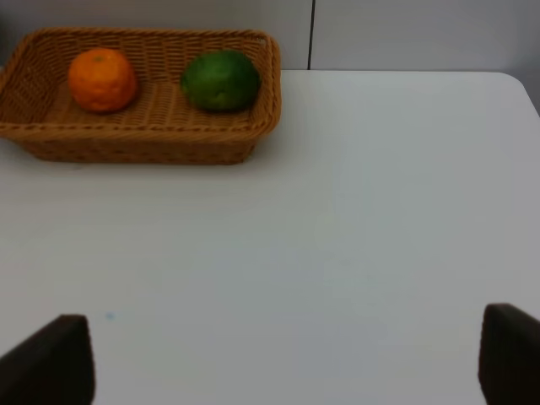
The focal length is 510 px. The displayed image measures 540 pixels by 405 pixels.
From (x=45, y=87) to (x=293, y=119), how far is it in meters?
0.294

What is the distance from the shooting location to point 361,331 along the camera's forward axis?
16.37 inches

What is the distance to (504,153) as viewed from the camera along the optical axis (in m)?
0.562

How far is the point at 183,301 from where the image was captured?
43.2 cm

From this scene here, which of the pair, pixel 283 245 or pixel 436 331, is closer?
pixel 436 331

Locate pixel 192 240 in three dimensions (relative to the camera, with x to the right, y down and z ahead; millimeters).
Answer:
(-74, 34, 476)

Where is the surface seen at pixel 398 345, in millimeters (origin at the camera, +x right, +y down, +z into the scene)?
(100, 112, 408)

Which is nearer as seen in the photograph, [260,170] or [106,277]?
[106,277]

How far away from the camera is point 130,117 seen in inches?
23.25

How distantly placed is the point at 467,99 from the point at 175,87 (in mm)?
355

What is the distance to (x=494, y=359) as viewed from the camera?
107 mm

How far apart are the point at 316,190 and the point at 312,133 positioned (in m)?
0.089

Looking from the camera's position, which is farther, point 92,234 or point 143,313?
point 92,234

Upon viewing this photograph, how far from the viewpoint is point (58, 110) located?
1.972 feet

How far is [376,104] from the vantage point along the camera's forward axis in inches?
24.41

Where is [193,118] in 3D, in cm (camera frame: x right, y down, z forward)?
(-9.0, -9.8, 59.0)

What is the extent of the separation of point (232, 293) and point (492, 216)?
26.3cm

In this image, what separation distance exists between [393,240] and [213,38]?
0.327m

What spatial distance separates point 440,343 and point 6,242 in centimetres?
38.6

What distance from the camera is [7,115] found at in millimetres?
537

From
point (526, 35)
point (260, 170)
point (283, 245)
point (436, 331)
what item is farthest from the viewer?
point (526, 35)

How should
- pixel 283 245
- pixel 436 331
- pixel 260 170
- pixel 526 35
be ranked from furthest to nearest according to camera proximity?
pixel 526 35 → pixel 260 170 → pixel 283 245 → pixel 436 331

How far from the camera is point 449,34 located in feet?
2.050
